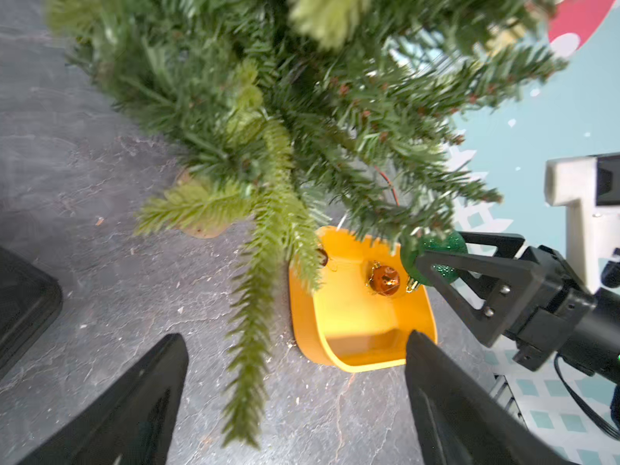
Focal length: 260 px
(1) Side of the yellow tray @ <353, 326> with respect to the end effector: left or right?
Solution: Right
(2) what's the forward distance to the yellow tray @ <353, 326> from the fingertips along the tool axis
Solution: 8.8 in
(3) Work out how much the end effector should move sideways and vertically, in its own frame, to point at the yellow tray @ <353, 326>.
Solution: Right by 3.7 in; down by 8.5 in
